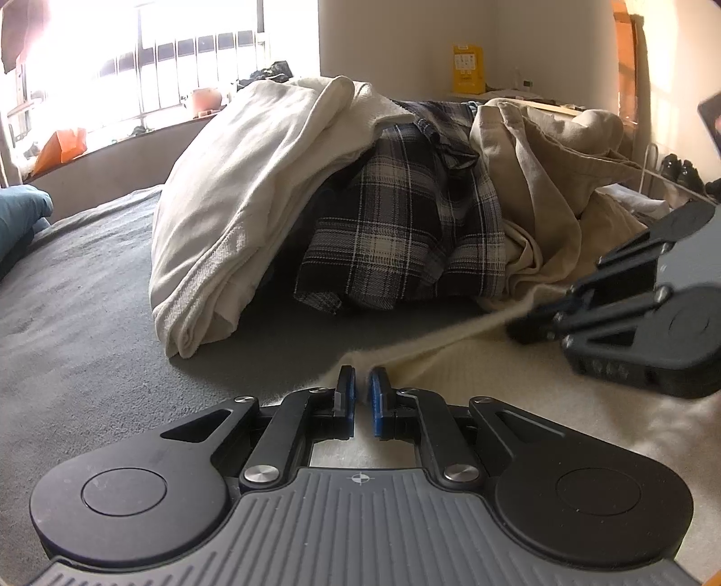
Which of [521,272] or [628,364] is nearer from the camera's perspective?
[628,364]

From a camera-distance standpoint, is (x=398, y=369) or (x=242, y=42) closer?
(x=398, y=369)

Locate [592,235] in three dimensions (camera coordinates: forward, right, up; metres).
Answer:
(0.235, 0.196, 0.053)

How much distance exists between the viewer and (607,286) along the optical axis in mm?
147

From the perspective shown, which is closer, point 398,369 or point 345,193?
point 398,369

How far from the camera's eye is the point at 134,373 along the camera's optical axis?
189 millimetres

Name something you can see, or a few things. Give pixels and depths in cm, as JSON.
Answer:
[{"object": "cream garment", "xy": [495, 387], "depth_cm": 16.1}, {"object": "grey bed", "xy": [90, 288], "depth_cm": 29.2}]

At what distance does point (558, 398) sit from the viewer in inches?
6.00

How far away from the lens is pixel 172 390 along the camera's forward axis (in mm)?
177

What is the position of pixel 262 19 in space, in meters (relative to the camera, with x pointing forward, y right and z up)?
(1.527, -0.633, 1.771)

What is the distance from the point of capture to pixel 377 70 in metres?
1.403

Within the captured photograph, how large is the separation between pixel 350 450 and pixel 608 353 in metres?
0.118

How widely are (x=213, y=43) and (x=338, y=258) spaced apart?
2165 mm

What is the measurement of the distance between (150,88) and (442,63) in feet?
5.512

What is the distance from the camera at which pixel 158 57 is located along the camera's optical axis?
4.368ft

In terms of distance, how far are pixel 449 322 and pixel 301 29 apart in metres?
1.789

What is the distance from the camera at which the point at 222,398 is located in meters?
0.173

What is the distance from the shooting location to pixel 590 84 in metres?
1.252
